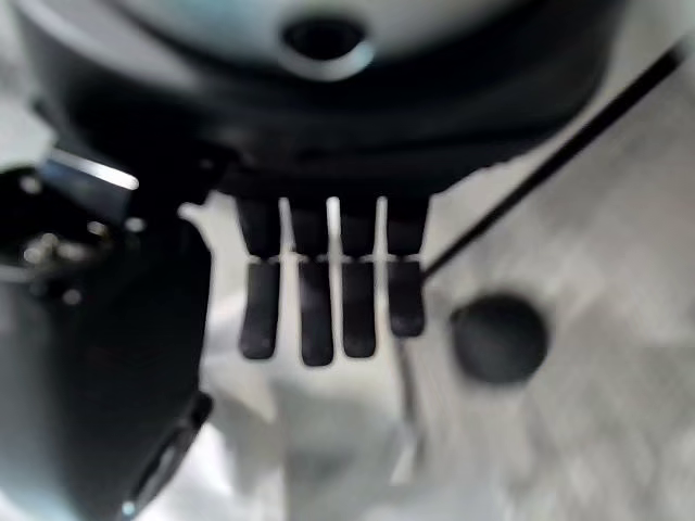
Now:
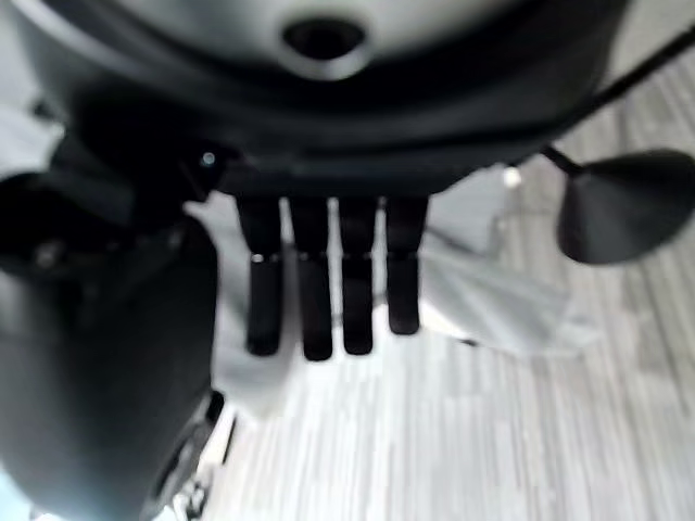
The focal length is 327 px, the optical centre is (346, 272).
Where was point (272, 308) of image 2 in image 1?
moved
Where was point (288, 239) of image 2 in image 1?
moved
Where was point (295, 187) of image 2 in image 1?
on the gripper
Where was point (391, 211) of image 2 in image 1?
on the gripper
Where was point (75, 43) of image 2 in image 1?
on the gripper
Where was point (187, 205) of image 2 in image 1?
on the gripper
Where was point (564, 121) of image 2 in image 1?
on the gripper
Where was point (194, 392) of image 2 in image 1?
on the gripper
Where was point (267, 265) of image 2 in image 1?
moved
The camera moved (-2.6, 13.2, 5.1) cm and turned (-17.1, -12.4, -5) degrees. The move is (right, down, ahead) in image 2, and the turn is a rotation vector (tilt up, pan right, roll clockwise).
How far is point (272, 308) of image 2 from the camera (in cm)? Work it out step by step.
In image 1: it moved, so can't triangulate
Depth ≈ 12.2 cm
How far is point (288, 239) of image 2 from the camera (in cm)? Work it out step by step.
In image 1: it moved, so can't triangulate
Depth ≈ 12.1 cm
